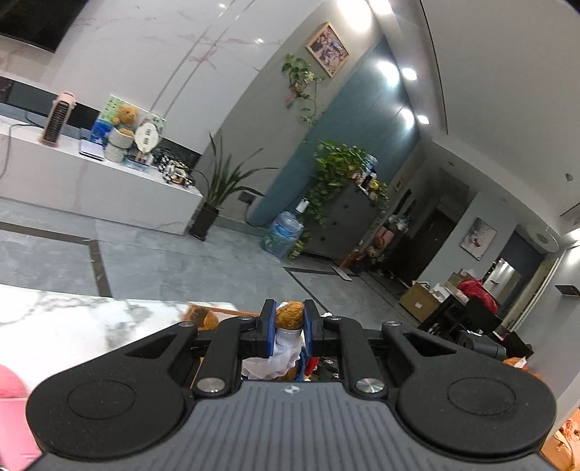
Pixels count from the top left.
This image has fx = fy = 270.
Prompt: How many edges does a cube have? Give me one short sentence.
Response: A cube has twelve edges.

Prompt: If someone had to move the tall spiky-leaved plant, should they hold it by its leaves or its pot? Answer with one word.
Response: Pot

Prompt: What's nearer the camera in this picture, the point at (415, 266) or the point at (501, 183)?
Response: the point at (501, 183)

Prompt: Which is the more faraway one, the point at (406, 175) or the spot at (91, 326)?
Response: the point at (406, 175)

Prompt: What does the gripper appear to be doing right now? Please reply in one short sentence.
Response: It seems to be picking up or holding a small item over a white marble-patterned surface.

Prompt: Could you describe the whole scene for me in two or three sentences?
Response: A dark gripper with blue-tipped fingers reaches over a white marble-patterned surface in a tilted indoor view. Behind it is a room with a grey tiled floor, potted and trailing plants, a large water bottle and framed pictures on the walls. A long white cabinet along the left holds small decorations, including a teddy bear.

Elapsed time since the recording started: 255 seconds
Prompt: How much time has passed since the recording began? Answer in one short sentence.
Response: 255 seconds have passed since the recording began.

Prompt: How far back from the lens is the point at (459, 130)? A rough figure will do. Spell it out.
Response: three hundred one centimetres

